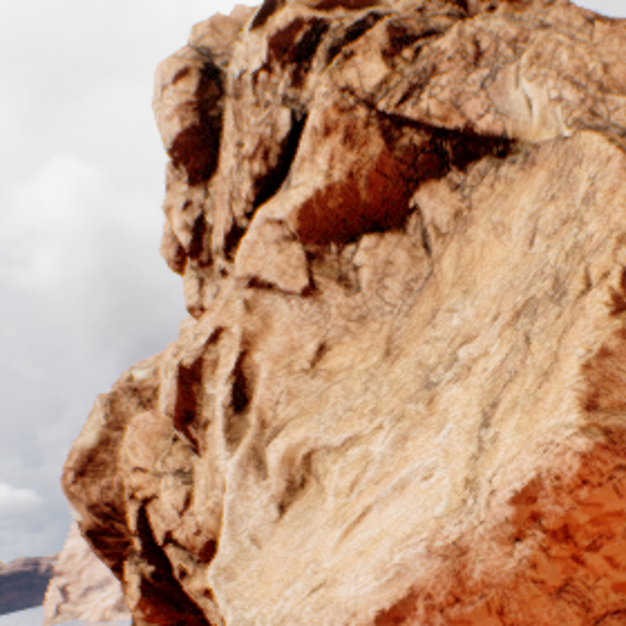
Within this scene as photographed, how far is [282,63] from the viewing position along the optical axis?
76.0 feet

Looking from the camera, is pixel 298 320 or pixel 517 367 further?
pixel 298 320

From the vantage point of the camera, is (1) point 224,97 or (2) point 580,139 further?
(1) point 224,97

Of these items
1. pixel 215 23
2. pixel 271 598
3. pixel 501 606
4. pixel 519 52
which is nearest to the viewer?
pixel 501 606

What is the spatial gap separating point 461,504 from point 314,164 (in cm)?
1148

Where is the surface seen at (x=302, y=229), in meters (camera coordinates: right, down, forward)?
(-0.14, -2.09, 20.33)

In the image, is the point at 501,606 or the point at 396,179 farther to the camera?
the point at 396,179

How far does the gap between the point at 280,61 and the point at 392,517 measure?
1515cm

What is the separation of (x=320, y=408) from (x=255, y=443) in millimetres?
1703

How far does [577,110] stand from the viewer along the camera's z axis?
19.8 meters

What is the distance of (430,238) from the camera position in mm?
19898

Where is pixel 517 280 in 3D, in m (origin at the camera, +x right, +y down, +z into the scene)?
(4.60, -0.73, 16.03)

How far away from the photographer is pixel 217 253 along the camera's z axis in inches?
943

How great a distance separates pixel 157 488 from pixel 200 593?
3256mm

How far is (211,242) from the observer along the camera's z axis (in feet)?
81.2

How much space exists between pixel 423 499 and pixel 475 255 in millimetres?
7291

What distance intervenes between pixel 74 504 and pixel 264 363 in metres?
23.2

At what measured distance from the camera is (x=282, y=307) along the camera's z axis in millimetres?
19381

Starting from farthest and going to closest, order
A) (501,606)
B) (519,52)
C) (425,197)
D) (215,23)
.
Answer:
1. (215,23)
2. (519,52)
3. (425,197)
4. (501,606)

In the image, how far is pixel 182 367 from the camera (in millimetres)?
19166

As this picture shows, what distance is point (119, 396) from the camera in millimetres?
34776

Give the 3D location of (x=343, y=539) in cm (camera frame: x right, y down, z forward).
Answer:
(53, 426, 1309)

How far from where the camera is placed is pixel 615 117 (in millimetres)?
19428
